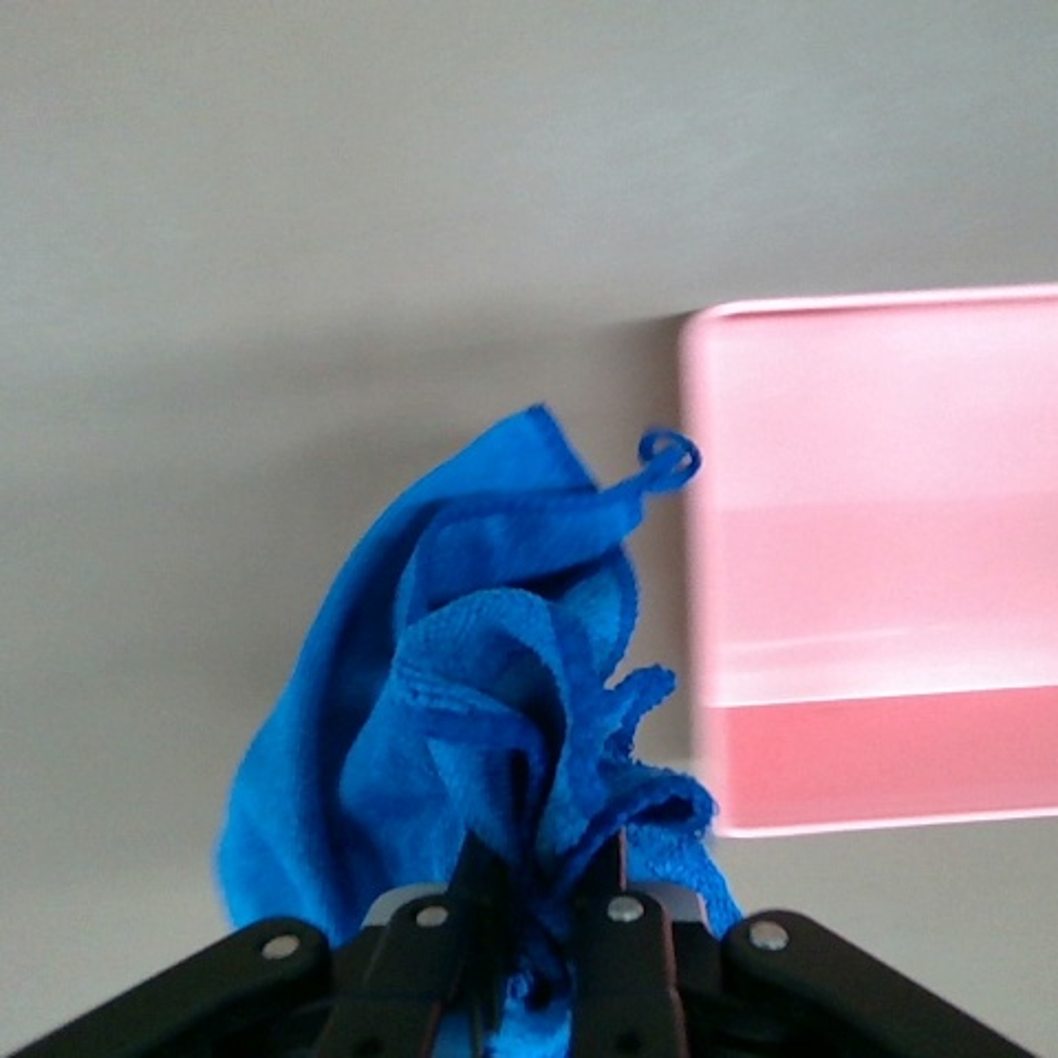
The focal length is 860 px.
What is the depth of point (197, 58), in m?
0.360
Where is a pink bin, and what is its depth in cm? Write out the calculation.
Pixel: (997, 552)
Opposite edges: (984, 292), (1017, 816)
Size in the image = √((1017 - 984)² + (816 - 292)²) = 525 px
Physical size ≈ 24.4 cm
Depth = focal length × physical size / size in the image = 860 × 24.4 / 525 = 40.0 cm
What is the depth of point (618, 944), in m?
0.108
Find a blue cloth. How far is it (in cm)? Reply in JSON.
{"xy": [446, 662], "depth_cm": 14.0}
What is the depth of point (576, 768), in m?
0.137
